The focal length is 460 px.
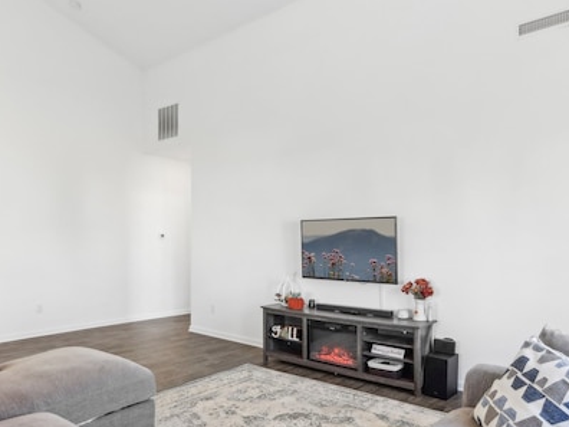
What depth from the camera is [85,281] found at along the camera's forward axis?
6129mm

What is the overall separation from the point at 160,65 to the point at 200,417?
5141 millimetres

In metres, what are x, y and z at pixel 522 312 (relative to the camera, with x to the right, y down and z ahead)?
(1.80, 0.76, 3.61)

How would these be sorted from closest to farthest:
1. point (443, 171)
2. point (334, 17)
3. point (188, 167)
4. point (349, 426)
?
1. point (349, 426)
2. point (443, 171)
3. point (334, 17)
4. point (188, 167)

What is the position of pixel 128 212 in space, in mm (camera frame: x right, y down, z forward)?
(-2334, -19, 6713)

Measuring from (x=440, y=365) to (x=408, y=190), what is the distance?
1.50 m

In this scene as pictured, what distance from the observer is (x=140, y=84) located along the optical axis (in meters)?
6.89

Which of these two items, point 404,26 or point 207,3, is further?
point 207,3

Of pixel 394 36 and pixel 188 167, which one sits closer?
pixel 394 36

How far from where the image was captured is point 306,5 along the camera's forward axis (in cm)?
496

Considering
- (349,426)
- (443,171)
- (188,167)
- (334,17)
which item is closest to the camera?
(349,426)

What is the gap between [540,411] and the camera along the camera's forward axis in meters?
1.68

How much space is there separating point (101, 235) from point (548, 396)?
5856 millimetres

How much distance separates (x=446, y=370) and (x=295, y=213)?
85.5 inches

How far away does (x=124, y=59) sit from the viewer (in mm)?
6669

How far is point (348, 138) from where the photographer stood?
461cm

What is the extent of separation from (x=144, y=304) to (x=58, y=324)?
1340mm

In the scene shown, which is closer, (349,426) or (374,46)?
(349,426)

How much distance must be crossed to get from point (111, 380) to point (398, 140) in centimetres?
311

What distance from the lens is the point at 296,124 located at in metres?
5.02

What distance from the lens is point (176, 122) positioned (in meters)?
6.38

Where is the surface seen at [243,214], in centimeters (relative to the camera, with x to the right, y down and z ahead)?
(-50, 2, 548)

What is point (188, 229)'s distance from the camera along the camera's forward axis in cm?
763
